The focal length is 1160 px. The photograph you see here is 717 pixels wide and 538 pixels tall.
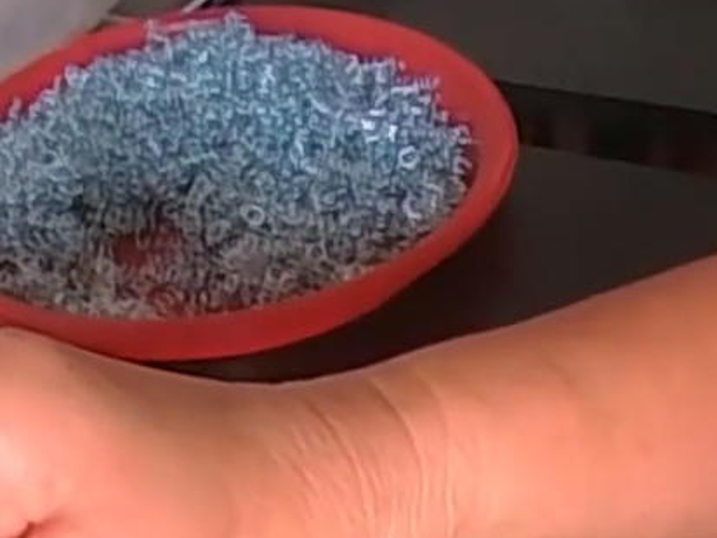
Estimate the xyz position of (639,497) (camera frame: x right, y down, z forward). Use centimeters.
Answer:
(6.4, 5.2, 26.7)

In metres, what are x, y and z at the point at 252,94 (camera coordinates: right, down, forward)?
(-0.041, -0.067, 0.449)

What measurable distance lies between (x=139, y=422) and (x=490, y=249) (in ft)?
0.930

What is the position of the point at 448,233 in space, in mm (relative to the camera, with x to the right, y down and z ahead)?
(31, -12, 406)

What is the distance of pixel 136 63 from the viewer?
473mm

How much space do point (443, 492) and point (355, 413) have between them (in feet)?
0.079

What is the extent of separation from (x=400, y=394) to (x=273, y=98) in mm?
231

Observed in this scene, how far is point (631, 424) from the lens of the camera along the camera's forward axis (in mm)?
267

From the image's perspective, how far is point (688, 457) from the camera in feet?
0.896

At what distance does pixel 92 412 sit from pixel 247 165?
25.1 centimetres

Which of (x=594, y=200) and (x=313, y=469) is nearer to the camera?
(x=313, y=469)

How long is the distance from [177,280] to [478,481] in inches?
7.97

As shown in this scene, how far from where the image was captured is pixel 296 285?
40.0 cm

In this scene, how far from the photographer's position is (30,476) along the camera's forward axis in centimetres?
19.1

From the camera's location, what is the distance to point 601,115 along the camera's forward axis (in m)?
0.515

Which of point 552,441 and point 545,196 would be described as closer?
point 552,441

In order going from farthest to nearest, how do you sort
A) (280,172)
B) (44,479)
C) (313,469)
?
1. (280,172)
2. (313,469)
3. (44,479)

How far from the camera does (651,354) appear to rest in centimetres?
27.5

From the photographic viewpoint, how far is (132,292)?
1.364 feet

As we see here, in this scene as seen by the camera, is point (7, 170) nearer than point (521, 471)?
No

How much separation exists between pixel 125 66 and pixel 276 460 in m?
0.297

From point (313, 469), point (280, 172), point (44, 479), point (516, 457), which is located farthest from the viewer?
point (280, 172)

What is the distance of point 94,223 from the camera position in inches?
17.64
